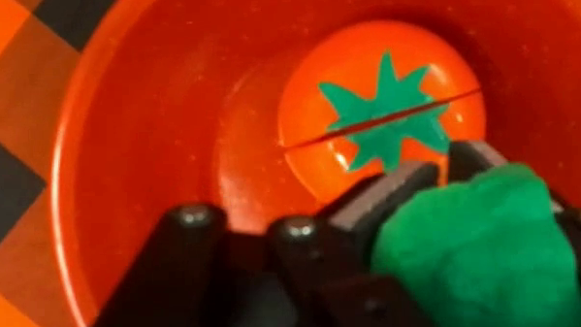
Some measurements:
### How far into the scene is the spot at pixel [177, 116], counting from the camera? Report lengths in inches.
Maybe 8.8 inches.

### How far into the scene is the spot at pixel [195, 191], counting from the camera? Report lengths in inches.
Maybe 9.2 inches.

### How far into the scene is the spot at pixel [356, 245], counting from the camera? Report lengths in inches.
Maybe 4.8 inches.

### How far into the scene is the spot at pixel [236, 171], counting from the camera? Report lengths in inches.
Maybe 9.4 inches.

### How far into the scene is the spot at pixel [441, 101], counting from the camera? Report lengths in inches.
Maybe 7.6 inches.

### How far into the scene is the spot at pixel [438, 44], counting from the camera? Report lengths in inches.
Maybe 7.7 inches.

